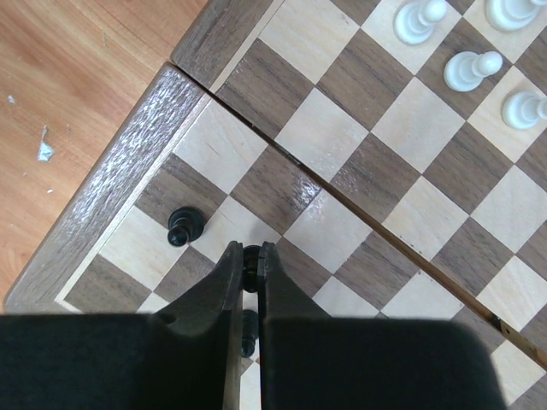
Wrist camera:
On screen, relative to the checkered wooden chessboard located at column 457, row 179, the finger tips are lower.
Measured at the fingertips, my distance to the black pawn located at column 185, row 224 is 31 mm.
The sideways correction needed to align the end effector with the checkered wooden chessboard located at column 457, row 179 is 90 mm right.
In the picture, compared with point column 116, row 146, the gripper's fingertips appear lower.
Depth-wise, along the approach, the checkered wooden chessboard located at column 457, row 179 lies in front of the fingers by 32 mm.
